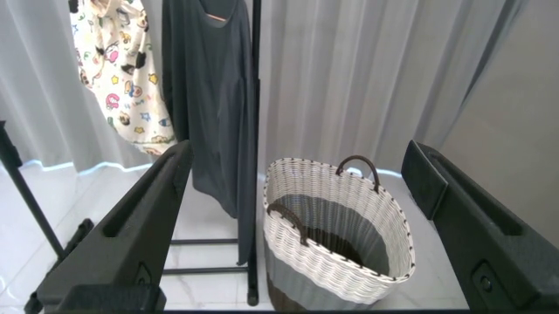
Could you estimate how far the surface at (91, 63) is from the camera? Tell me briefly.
Roughly 74.6 centimeters from the viewpoint.
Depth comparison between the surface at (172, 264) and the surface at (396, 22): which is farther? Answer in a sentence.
I'd go with the surface at (396, 22).
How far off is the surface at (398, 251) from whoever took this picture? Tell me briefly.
Looks like 75.7 centimeters.
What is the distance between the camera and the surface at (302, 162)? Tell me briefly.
Looks like 99.9 centimeters.
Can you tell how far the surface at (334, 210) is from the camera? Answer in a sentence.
Its depth is about 102.4 centimeters.
